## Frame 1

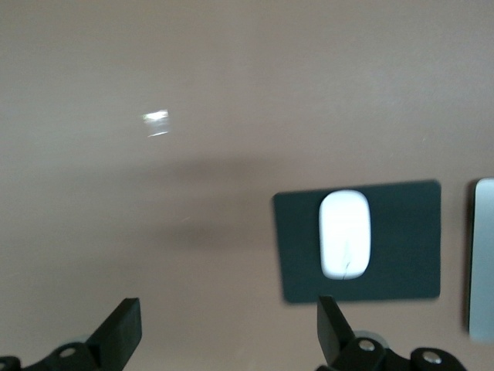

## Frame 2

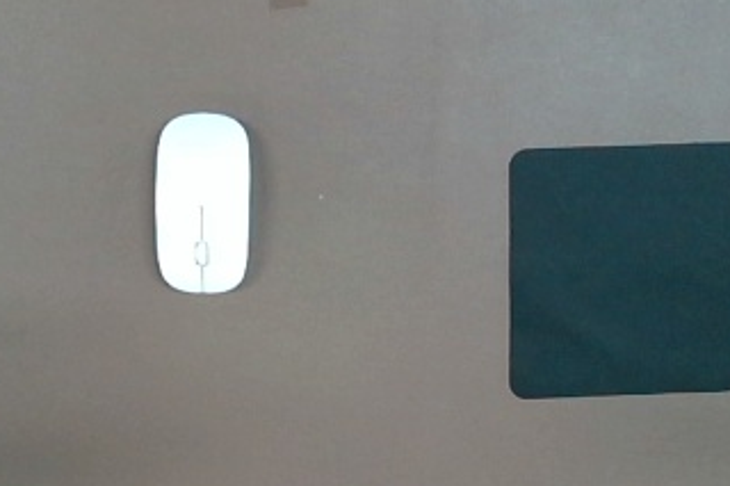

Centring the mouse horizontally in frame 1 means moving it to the left.
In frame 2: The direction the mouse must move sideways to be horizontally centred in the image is right.
